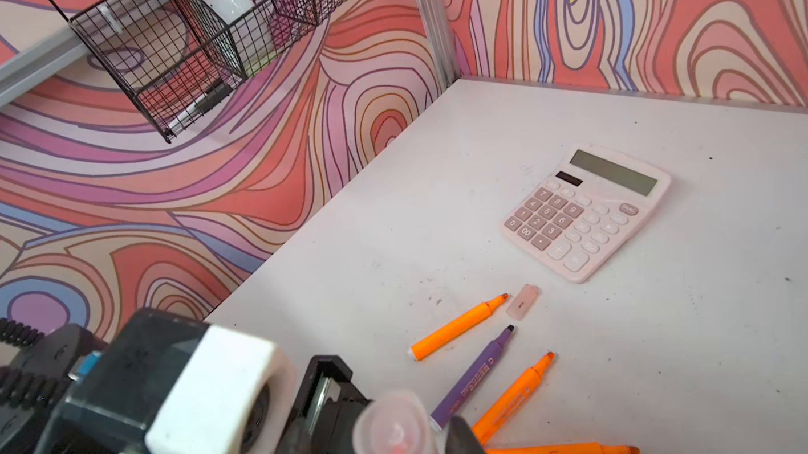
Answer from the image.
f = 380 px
> If you index the photo as a matrix with rows counted from the top, does the purple pen near 467,384 sit in an earlier row than the pink calculator?
No
> Swinging the camera to the right, is the pink calculator lost from view earlier or later than the middle of the current shot?
Later
